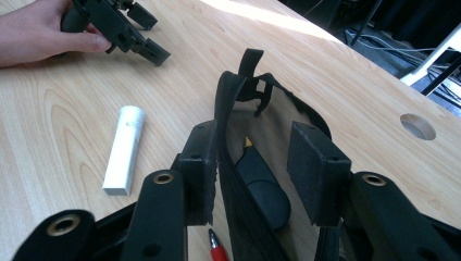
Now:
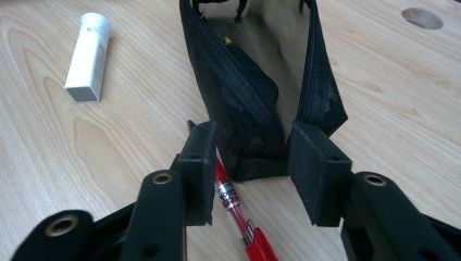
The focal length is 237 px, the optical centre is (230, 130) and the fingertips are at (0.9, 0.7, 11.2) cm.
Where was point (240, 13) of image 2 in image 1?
[261, 110]
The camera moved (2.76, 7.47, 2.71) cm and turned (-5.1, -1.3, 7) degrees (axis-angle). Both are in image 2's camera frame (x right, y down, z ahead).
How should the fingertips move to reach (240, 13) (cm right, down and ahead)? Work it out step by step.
Same point in image 1: (261, 110)
Lens distortion: small
With the camera's turn undone = (261, 110) rotated by (5.1, 1.3, -7) degrees = (263, 84)
Shift in y = 84 − 13 = 71 px
Pixels from centre = 84 − 130 = -46 px
Depth = (focal length × move down − pixels from centre × move ahead) / shift = (237 × 7.47 − (-46) × 2.71) / 71 = (1770.39 − (-124.66)) / 71 = 1895.05 / 71 = 26.7 cm
Right of the camera = (x − centre x) × depth / focal length = (240 − 230) × 26.7 / 237 = 1.1 cm
Down from the camera = (y − centre y) × depth / focal length = (13 − 130) × 26.7 / 237 = -13.2 cm
Offset = (right, down, depth) − fingertips = (1.1, -13.2, 26.7) − (0.9, 0.7, 11.2) = (0.2, -13.9, 15.5) cm
Between the fingers? no
